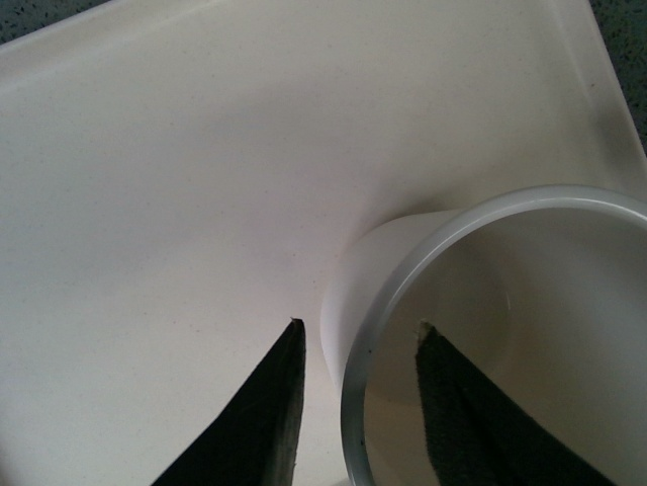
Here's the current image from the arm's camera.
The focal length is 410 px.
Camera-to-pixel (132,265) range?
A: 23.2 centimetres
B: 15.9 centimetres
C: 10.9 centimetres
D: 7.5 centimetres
B
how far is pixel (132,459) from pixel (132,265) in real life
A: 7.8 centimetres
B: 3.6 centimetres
A
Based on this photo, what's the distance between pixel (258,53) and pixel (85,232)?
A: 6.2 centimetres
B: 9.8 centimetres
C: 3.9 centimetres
B
